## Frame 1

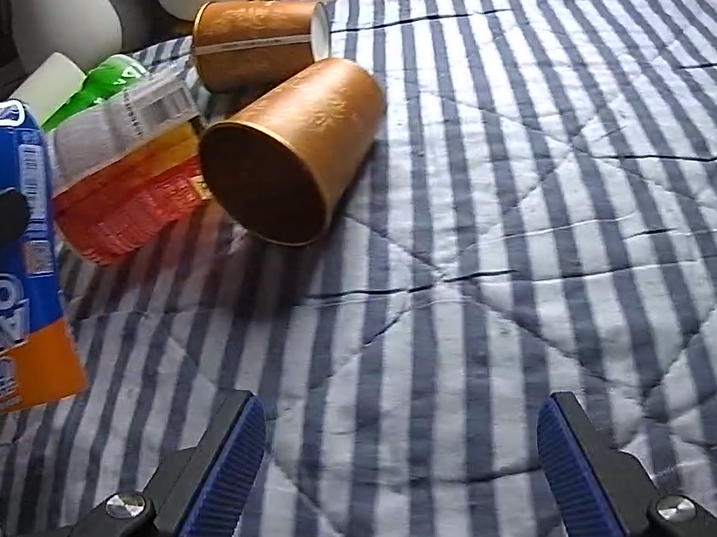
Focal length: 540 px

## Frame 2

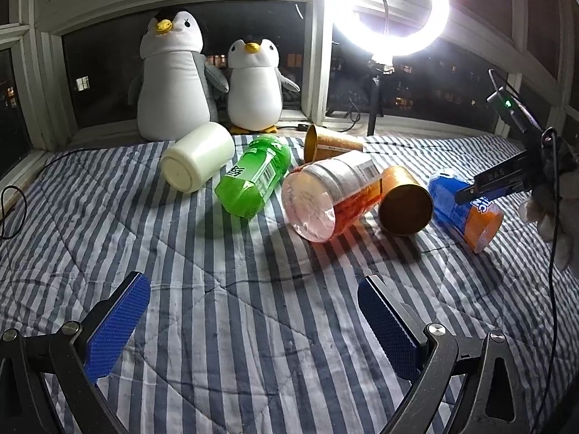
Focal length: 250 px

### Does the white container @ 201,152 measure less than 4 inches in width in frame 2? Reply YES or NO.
YES

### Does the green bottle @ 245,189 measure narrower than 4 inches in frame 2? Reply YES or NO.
YES

